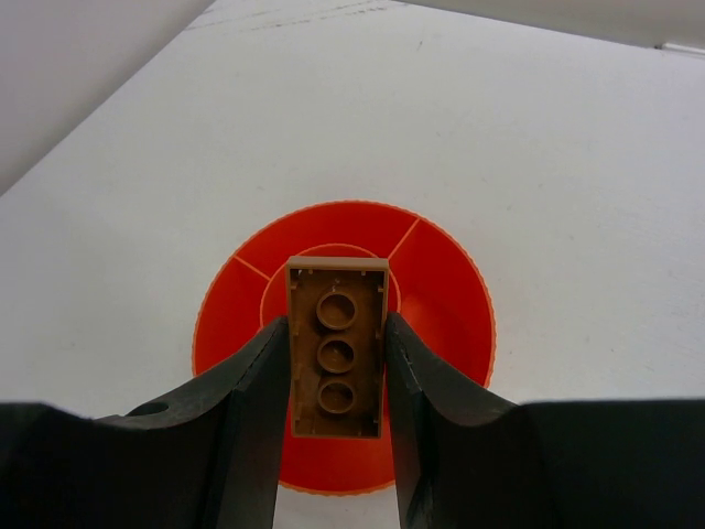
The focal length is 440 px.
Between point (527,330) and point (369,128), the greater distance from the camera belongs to point (369,128).
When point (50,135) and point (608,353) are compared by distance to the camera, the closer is point (608,353).
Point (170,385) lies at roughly 31 cm from the camera.
